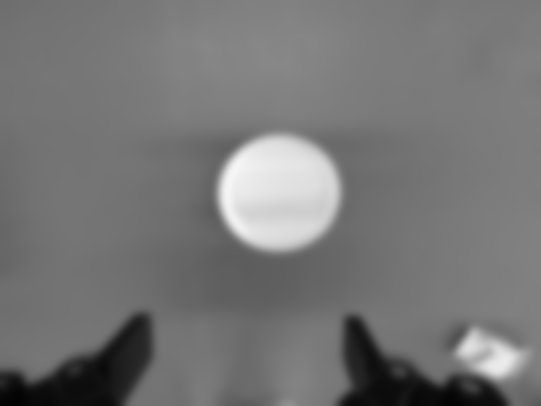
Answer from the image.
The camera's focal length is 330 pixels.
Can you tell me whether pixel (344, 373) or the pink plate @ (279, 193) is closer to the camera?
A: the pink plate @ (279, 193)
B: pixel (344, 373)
A: the pink plate @ (279, 193)
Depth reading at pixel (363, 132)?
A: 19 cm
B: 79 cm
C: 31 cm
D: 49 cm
D: 49 cm
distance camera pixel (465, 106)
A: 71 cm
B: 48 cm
B: 48 cm
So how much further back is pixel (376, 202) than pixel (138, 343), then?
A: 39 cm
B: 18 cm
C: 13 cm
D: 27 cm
A: 39 cm
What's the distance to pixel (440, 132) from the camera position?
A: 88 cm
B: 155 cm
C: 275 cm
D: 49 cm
D: 49 cm
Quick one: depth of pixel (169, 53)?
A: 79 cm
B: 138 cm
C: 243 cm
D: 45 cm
D: 45 cm
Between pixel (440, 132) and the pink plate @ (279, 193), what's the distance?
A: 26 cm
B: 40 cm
A: 26 cm
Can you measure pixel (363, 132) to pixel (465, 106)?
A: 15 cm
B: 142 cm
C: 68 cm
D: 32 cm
A: 15 cm
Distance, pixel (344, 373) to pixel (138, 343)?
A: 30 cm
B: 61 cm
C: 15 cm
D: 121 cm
B: 61 cm
